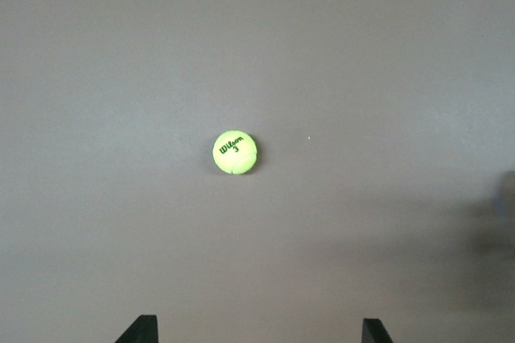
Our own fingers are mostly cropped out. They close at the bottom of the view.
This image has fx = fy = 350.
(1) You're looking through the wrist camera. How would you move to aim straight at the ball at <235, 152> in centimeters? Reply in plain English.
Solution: Getting the TCP in line with the ball at <235, 152> takes 6.2 centimeters to the left and 11.1 centimeters up.
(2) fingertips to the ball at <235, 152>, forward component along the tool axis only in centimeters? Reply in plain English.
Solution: Measured along the approach axis, the fingertips are short of the ball at <235, 152> by 37.3 centimeters.
